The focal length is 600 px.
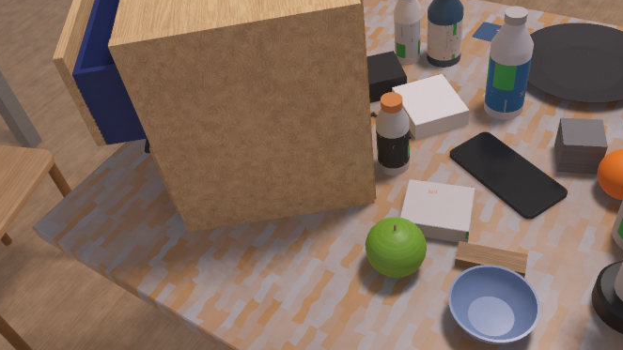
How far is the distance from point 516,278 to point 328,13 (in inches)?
14.99

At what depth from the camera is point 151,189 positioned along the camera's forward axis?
0.937m

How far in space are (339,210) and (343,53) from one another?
10.61 inches

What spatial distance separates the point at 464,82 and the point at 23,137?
6.035 ft

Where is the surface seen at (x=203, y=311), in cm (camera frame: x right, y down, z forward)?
(-14.0, 17.6, 77.6)

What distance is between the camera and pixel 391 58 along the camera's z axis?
102.1 cm

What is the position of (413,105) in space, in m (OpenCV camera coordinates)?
(0.162, -0.110, 0.949)

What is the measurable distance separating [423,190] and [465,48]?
1.229ft

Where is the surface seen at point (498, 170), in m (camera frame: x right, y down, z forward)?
(0.268, -0.007, 0.868)

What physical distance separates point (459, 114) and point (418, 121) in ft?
0.210

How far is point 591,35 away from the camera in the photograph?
41.17 inches

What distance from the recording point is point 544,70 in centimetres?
101.0

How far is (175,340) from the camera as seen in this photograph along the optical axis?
1660 millimetres

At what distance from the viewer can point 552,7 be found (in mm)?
2505

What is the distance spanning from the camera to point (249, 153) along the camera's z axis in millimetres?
766

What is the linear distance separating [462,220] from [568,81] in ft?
1.192

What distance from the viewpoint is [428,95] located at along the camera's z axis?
0.962 metres

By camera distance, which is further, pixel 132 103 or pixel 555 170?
pixel 555 170

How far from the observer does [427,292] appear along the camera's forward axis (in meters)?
0.758
